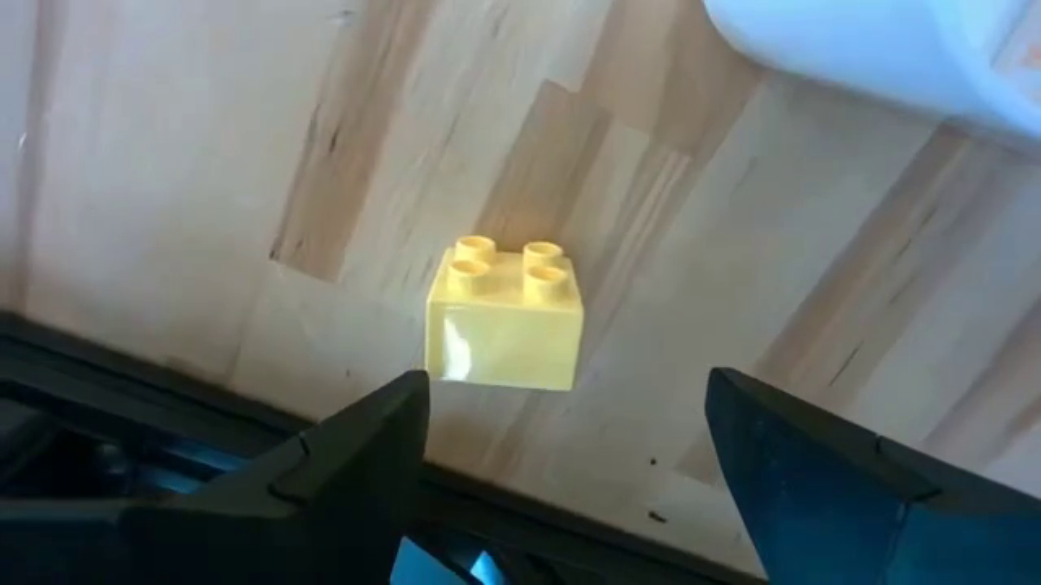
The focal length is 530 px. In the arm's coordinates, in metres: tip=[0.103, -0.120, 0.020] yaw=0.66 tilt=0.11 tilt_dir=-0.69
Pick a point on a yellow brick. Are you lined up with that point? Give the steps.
Yellow brick: pixel (506, 317)
Where the gripper would land: (572, 383)
Offset right in the image ~ -0.014 m
Offset up in the image ~ 0.016 m
Image right, in the arm's axes = (cos(yaw), sin(yaw)) = (cos(0.66), sin(0.66)) = (0.790, 0.613)
Image up, in the arm's axes = (-sin(yaw), cos(yaw)) = (-0.613, 0.790)
Move = offset right * image right + offset up * image up = -0.014 * (0.790, 0.613) + 0.016 * (-0.613, 0.790) = (-0.021, 0.004) m
New position = tip + move = (0.103, -0.120) + (-0.021, 0.004) = (0.082, -0.116) m
Length of the move = sqrt((-0.021)**2 + 0.004**2) = 0.021 m
Lined up (within 0.02 m)? 0.021 >= 0.02, so no
